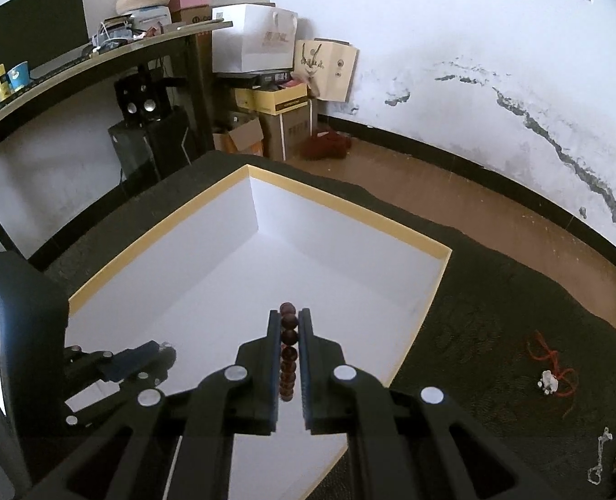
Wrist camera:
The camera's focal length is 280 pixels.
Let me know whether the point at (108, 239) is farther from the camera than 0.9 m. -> no
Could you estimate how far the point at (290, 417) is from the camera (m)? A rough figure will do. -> 0.22 m or so.
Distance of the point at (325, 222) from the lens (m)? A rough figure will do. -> It's 0.29 m away.
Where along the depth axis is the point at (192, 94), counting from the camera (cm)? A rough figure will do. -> Maybe 78 cm.
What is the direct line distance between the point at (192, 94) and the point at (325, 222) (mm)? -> Estimated: 802 mm.
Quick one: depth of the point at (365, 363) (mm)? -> 260 mm from the camera.
